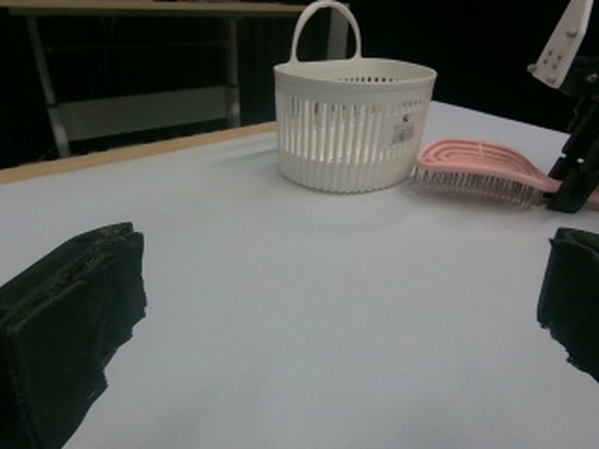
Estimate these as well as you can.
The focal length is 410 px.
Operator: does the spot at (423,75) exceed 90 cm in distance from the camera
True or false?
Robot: false
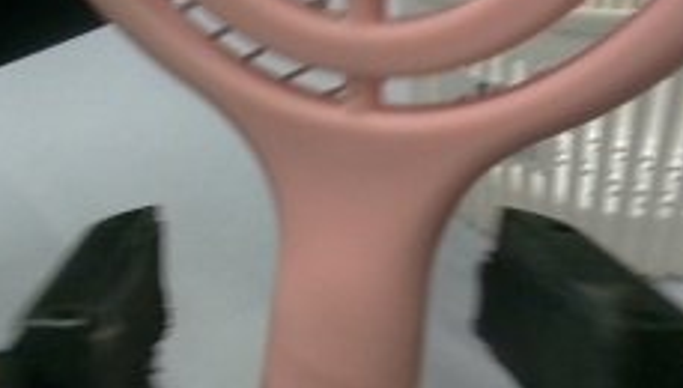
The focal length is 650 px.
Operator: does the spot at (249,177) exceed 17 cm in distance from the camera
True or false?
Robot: true
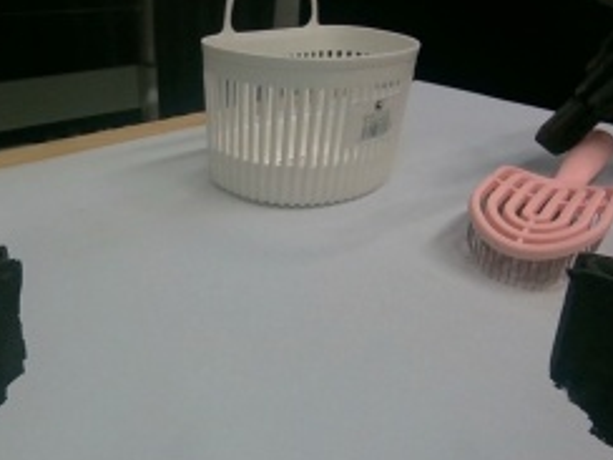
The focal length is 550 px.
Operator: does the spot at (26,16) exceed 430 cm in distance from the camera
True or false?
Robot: false
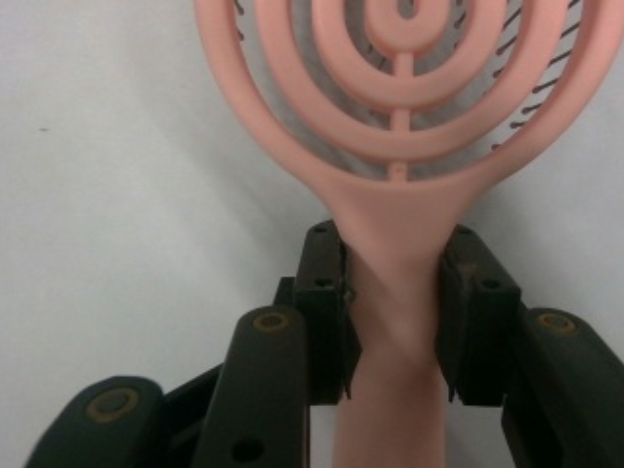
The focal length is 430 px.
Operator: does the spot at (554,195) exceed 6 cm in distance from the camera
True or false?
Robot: true
